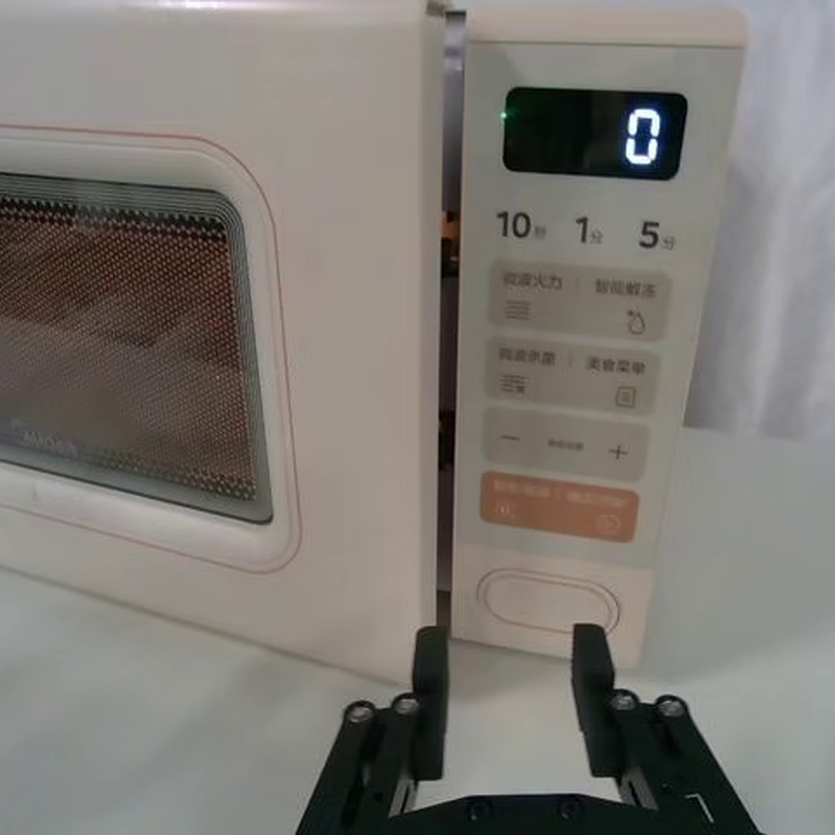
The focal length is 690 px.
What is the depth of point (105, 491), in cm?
29.7
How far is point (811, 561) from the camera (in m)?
0.389
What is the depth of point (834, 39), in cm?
48.7
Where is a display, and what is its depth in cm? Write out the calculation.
Location: (623, 134)
Endpoints: (504, 130), (682, 137)
Apparent size = √((682 - 504)² + (137 - 130)²) = 178 px
Physical size ≈ 5.3 cm
Depth = focal length × physical size / apparent size = 690 × 5.3 / 178 = 20.5 cm
